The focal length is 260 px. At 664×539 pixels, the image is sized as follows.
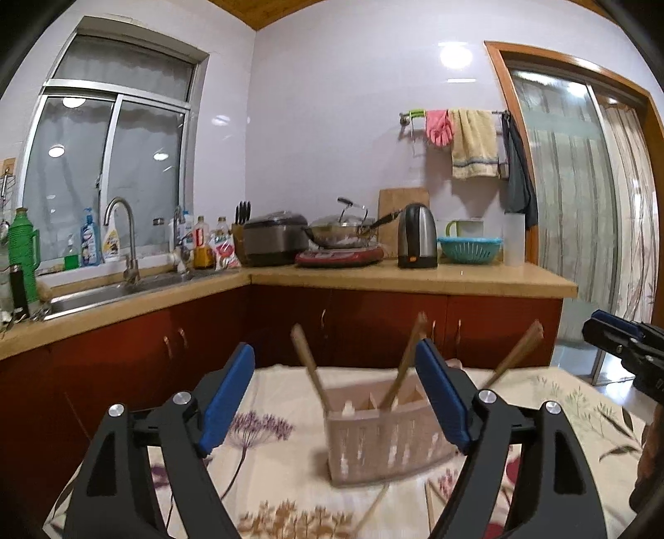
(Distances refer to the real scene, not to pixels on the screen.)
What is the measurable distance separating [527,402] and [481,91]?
1.393 meters

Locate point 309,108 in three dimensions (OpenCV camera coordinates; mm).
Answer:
(-148, -1067, 1324)

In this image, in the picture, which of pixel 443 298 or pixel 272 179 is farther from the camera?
pixel 272 179

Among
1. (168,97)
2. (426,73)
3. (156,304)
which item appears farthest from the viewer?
(168,97)

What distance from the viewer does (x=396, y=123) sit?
3.713ft

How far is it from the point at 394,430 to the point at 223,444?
28.2cm

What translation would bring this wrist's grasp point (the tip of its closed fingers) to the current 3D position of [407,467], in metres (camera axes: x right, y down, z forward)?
(0.097, 0.211, 0.123)

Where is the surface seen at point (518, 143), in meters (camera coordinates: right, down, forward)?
(0.853, -0.627, 0.811)

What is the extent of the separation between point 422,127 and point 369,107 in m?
0.335

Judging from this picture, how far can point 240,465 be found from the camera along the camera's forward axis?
282mm

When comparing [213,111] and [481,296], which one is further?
[213,111]

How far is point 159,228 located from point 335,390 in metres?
1.424

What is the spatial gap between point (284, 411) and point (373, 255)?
0.718 meters

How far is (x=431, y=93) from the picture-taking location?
1006 mm

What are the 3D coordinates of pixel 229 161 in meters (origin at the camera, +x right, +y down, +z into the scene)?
(-0.695, -0.790, 1.474)

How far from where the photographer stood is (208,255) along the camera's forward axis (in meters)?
1.142

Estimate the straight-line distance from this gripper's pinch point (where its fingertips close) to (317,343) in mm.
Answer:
771

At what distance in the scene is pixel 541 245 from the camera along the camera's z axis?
3.599 feet

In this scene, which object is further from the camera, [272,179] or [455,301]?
[272,179]

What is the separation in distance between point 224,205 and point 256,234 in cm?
61.7

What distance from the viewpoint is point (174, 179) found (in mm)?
1286

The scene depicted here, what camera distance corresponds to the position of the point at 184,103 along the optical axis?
114.0 centimetres

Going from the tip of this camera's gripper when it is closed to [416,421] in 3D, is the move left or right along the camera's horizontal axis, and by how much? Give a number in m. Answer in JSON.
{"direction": "right", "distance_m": 0.090}

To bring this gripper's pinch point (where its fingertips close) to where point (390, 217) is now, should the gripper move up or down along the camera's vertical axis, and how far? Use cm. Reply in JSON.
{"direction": "up", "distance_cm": 24.7}

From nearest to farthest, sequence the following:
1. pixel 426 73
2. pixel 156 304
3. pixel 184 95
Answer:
1. pixel 156 304
2. pixel 426 73
3. pixel 184 95

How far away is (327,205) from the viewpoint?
1385mm

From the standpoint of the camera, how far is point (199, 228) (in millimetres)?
1134
